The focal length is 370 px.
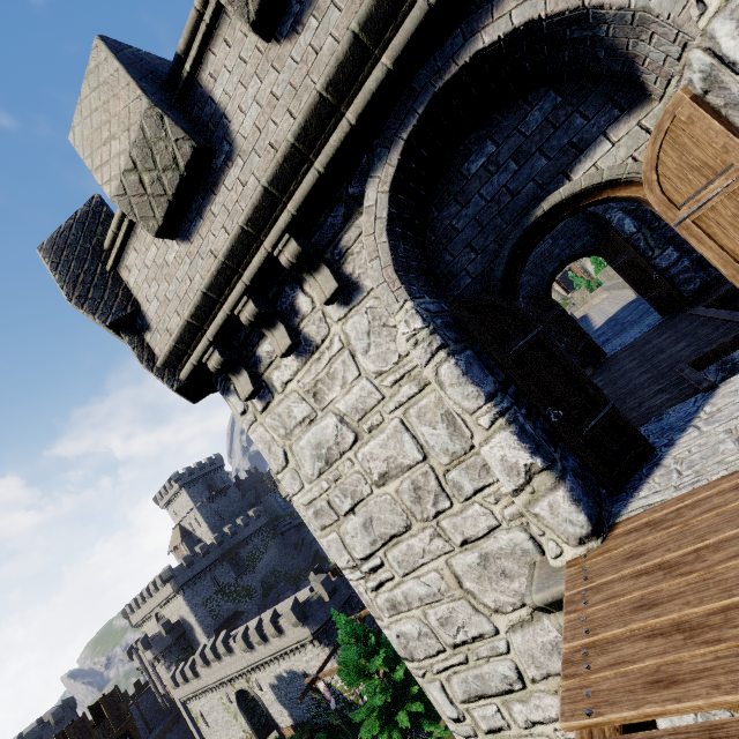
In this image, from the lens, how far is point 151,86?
4230 mm

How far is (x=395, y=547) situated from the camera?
15.4 ft

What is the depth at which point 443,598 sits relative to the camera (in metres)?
4.49

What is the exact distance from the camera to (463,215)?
15.2ft

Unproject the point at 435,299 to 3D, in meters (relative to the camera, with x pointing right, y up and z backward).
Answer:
(0.82, 0.86, -4.56)

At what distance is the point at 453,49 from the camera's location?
130 inches

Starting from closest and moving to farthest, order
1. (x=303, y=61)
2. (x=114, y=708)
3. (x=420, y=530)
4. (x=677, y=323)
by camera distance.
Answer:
(x=303, y=61) < (x=420, y=530) < (x=677, y=323) < (x=114, y=708)

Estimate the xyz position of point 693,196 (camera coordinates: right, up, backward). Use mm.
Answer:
(2989, 1593, -3410)

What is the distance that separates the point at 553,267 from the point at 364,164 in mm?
8438

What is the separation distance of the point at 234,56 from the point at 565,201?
3.92m

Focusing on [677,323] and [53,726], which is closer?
[677,323]

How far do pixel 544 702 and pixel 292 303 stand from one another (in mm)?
5467

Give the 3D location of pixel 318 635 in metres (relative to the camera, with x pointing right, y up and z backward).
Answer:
(-4.85, -25.14, -34.91)

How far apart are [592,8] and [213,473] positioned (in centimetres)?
8812

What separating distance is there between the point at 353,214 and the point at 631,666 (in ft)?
14.3

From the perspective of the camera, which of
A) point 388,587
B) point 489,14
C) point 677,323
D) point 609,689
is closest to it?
point 609,689

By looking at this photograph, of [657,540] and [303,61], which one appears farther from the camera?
[303,61]

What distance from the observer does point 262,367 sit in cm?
527

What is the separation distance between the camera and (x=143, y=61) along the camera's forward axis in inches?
179

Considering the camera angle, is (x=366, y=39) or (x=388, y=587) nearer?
(x=366, y=39)

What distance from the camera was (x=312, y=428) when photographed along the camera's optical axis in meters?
5.02

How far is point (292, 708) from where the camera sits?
1521 inches

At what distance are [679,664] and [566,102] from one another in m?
4.86
